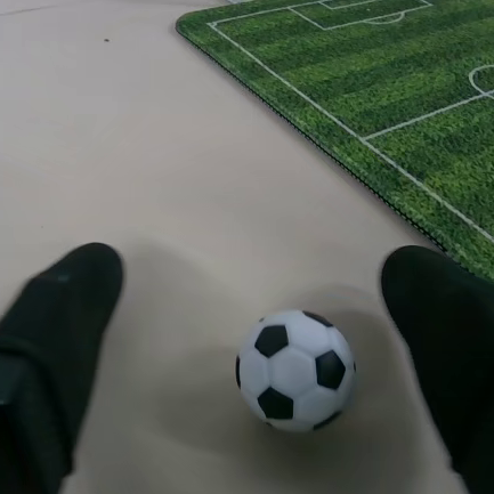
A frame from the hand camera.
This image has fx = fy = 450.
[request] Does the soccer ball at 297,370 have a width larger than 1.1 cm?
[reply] Yep.
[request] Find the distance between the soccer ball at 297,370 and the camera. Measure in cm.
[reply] 8.0
